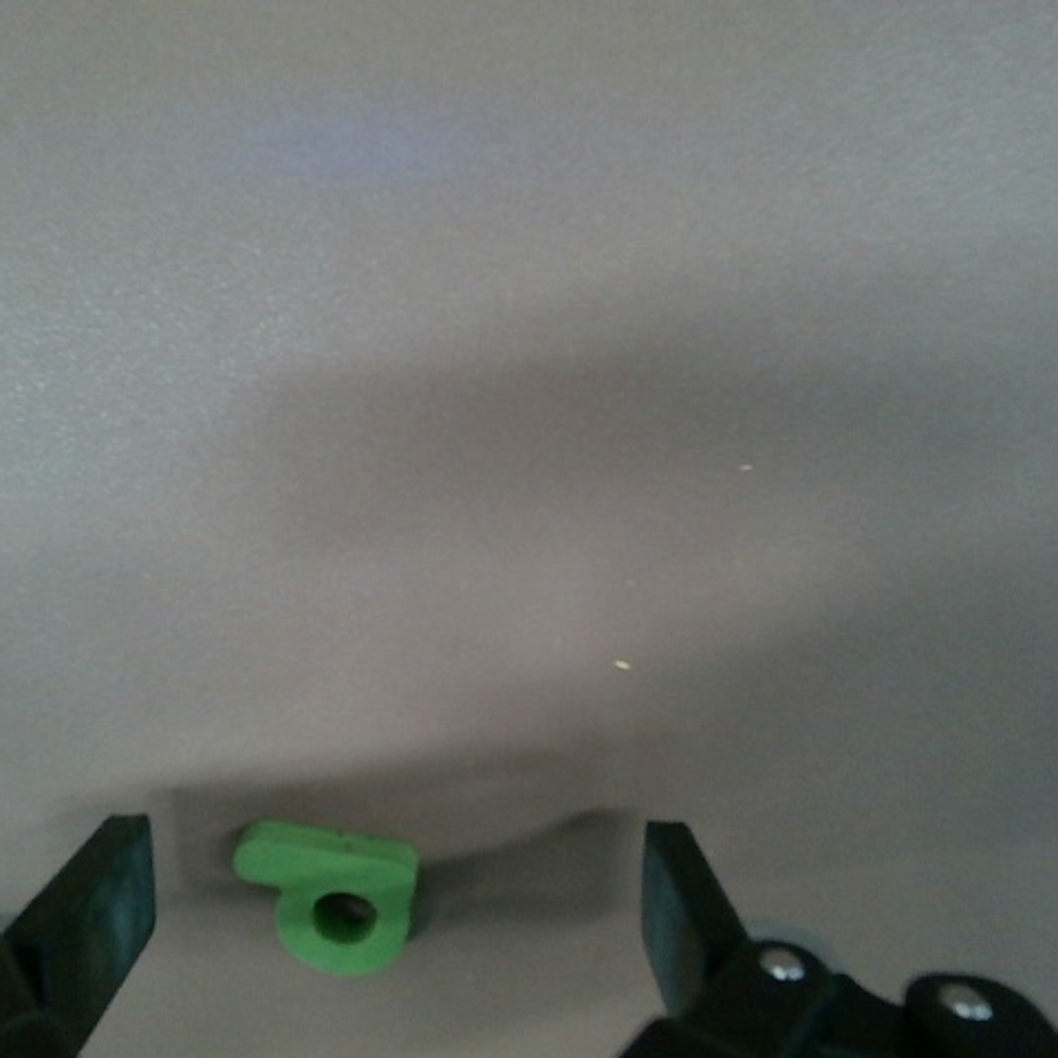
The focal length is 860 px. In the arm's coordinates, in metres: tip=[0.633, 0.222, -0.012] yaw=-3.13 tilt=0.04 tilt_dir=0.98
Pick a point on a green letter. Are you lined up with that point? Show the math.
Green letter: pixel (336, 895)
Going straight down, the gripper lands at: (405, 842)
Gap right in the picture ~ -0.012 m
Gap up in the picture ~ -0.006 m
Picture right, in the arm's axes = (cos(yaw), sin(yaw)) = (cos(-3.13), sin(-3.13)) = (-1.000, -0.012)
Picture up, in the arm's axes = (-sin(yaw), cos(yaw)) = (0.012, -1.000)
Move = gap right * picture right + gap up * picture up = -0.012 * (-1.000, -0.012) + (-0.006) * (0.012, -1.000) = (0.012, 0.006) m
New position = tip + move = (0.633, 0.222) + (0.012, 0.006) = (0.645, 0.228) m
Distance to move = sqrt(0.012**2 + 0.006**2) = 0.013 m
Lined up (within 0.02 m)? 0.013 < 0.02, so yes
